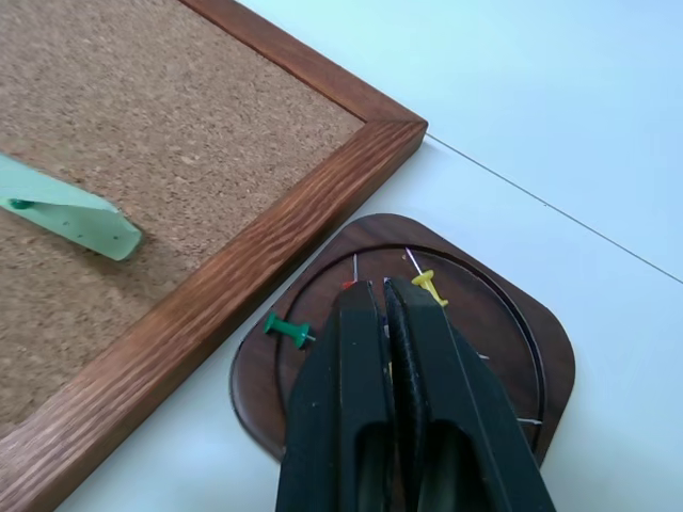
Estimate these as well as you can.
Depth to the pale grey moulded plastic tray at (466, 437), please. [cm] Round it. I can't tell, because I don't see any pale grey moulded plastic tray.
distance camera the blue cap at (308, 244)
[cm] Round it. I can't answer that: there isn't a blue cap in the photo.
How far away from the viewer does the tray at (533, 332) sit (cm)? Round it. 14 cm
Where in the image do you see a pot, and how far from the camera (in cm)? I can't spot any pot.
How far from the camera would you say the point at (425, 132) is (cm)? Round it. 18 cm
Give an estimate of the distance between the point at (572, 428) and the point at (37, 208). [cm] Round it. 19 cm
Do you have the green pushpin in sight? yes
